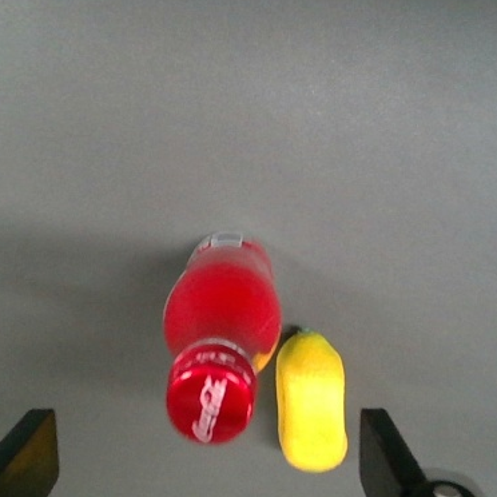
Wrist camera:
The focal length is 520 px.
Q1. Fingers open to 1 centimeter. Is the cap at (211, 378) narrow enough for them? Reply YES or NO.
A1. NO

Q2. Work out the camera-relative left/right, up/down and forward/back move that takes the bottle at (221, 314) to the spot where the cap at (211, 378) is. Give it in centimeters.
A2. left: 0.2 centimeters / down: 1.3 centimeters / back: 3.5 centimeters

